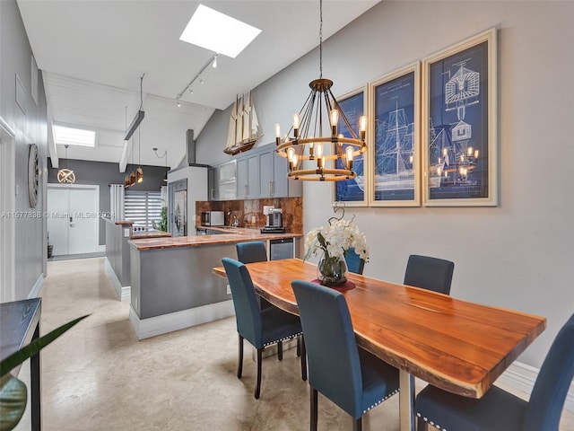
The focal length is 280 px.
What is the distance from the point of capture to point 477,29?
92.4 inches

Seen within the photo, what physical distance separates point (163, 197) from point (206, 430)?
373 inches

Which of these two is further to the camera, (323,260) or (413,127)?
(413,127)

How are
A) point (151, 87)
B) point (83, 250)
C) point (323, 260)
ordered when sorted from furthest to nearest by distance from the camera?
point (83, 250) → point (151, 87) → point (323, 260)

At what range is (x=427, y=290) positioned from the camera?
1.90 meters

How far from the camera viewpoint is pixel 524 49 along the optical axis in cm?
209

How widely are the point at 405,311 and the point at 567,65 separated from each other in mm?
2012

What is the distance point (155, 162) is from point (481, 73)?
9353 mm

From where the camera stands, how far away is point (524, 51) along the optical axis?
2.09m

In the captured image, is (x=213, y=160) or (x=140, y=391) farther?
(x=213, y=160)

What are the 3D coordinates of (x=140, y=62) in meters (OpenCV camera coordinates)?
(-2.14, -2.24, 4.11)

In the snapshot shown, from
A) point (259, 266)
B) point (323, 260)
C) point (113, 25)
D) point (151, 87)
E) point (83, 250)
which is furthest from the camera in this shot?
point (83, 250)

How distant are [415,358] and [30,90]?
522 centimetres

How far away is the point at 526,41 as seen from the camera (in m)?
2.08

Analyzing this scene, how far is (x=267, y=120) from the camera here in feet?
16.2

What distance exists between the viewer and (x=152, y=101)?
20.1 feet

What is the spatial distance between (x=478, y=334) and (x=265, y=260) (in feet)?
6.78

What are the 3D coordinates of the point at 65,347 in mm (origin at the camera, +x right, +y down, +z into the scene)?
(-2139, 1280, 2719)

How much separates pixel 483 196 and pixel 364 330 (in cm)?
174

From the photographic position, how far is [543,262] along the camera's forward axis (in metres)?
2.01

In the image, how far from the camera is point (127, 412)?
1870 mm

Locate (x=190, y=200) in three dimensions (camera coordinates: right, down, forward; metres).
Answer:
(-2.18, -0.33, 6.35)

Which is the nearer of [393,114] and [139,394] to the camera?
[139,394]
